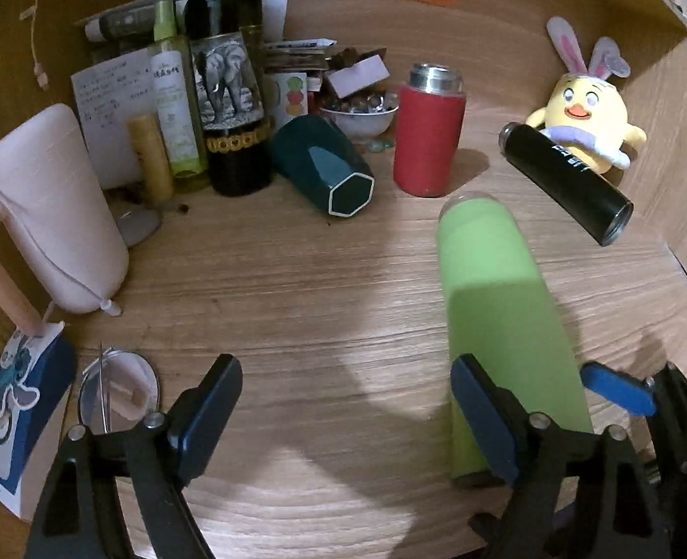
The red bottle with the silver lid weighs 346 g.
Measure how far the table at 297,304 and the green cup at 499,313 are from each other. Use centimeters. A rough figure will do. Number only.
12
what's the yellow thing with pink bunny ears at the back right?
It's a plush toy with an orange beak and bunny ears.
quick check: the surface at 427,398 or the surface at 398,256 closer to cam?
surface at 427,398
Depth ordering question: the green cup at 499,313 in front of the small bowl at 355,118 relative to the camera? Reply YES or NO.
YES
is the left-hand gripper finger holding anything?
No, nothing
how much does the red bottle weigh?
The red bottle weighs 346 g.
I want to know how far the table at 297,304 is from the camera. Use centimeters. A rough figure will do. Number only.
20
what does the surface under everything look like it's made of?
Wood or wood laminate
